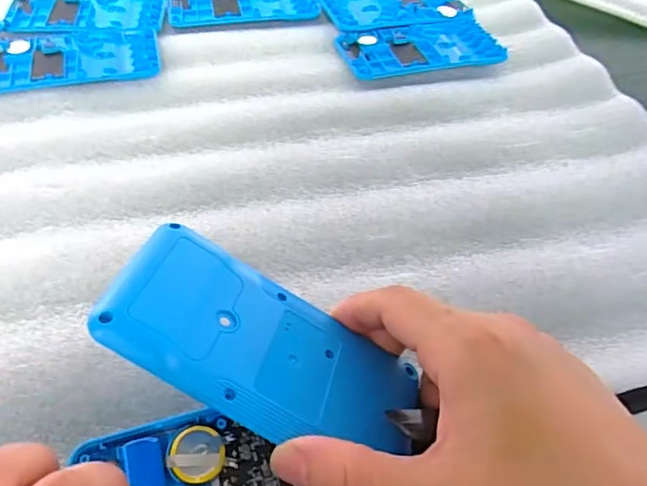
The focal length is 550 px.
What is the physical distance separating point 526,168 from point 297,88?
159 mm

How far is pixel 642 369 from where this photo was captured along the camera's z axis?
267 mm

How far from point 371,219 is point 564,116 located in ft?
0.570

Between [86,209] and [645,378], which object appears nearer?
[645,378]

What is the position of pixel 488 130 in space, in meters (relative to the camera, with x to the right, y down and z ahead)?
(0.107, -0.073, 0.370)

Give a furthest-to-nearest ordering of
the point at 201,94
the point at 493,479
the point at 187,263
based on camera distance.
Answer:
the point at 201,94, the point at 187,263, the point at 493,479

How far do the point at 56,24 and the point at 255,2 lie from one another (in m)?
0.153

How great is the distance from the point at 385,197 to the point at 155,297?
171 millimetres

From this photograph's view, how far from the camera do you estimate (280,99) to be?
37.3cm

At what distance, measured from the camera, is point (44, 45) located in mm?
375

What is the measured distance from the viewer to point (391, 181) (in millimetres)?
333

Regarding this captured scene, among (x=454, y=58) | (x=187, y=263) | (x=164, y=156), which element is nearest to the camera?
(x=187, y=263)

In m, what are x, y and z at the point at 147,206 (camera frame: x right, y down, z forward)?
(-0.097, -0.020, 0.299)

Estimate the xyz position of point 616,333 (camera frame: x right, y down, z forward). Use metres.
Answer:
(0.142, 0.044, 0.283)

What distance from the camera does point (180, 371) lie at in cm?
17.7

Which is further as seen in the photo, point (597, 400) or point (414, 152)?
point (414, 152)

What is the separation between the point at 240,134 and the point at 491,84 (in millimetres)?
185

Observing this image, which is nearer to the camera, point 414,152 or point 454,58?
point 414,152

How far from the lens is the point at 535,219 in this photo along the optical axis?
32.6 cm

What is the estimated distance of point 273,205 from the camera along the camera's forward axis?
0.311m

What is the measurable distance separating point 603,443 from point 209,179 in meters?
0.230

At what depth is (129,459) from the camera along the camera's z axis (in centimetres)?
19.3

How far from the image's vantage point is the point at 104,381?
0.759 feet
